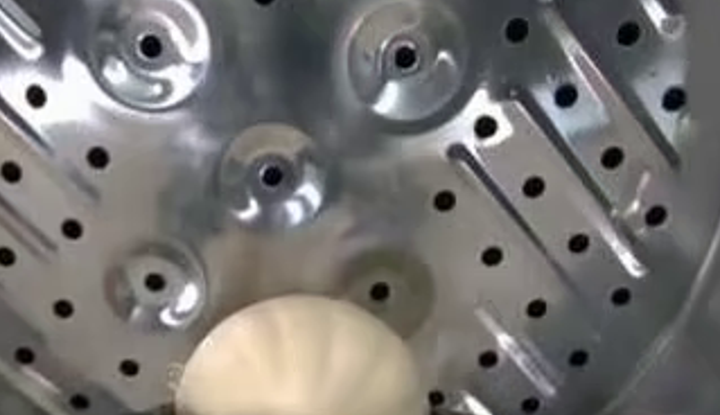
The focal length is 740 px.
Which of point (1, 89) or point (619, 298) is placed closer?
point (1, 89)

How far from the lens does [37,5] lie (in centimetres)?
19.4

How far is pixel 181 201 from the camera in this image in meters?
0.215

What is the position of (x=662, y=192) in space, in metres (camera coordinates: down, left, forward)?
(-0.004, -0.088, 0.232)

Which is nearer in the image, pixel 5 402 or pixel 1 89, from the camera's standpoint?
pixel 1 89

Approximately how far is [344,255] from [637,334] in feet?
0.313

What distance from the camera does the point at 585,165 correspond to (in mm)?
229

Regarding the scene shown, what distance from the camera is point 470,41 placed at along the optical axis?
0.700 feet

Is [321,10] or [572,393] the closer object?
[321,10]

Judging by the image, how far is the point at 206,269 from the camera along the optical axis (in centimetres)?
22.2

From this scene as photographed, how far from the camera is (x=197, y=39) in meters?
0.202

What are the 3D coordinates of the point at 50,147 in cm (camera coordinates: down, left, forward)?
(-1.7, 8.9, 20.5)

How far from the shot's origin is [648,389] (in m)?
0.239

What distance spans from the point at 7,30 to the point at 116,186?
52 millimetres

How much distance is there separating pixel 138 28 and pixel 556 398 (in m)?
0.176

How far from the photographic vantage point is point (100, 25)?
19.7 centimetres

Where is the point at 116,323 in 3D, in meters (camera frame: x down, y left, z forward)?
(0.037, 0.077, 0.225)

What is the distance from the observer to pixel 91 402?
24.7cm

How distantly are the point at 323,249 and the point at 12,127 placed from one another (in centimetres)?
9.8

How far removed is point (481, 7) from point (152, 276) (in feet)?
0.406

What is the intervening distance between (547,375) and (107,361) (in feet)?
0.478
